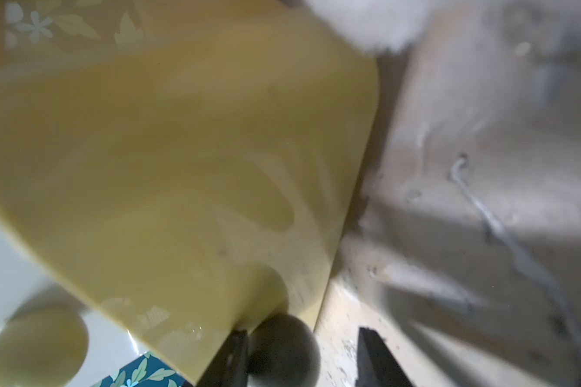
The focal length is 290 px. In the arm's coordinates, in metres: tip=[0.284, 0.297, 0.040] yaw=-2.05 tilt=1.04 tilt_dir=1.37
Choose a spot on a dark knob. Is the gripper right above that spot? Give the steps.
Dark knob: pixel (282, 364)
Spot straight below the gripper: (296, 346)
Offset right in the image ≈ 0.002 m
Offset up in the image ≈ -0.001 m
Image right, in the arm's axes = (cos(yaw), sin(yaw)) = (cos(-2.05), sin(-2.05)) = (-0.461, -0.887)
Image up, in the arm's axes = (-sin(yaw), cos(yaw)) = (0.887, -0.461)
Move = offset right · image right + offset up · image up = 0.002 · (-0.461, -0.887) + (-0.001) · (0.887, -0.461) = (-0.002, -0.001) m
Target = tip + move = (0.284, 0.297) + (-0.002, -0.001) = (0.282, 0.296) m
Distance to move = √((-0.002)² + (-0.001)²) = 0.002 m
Lined up (within 0.02 m)? 0.002 < 0.02, so yes
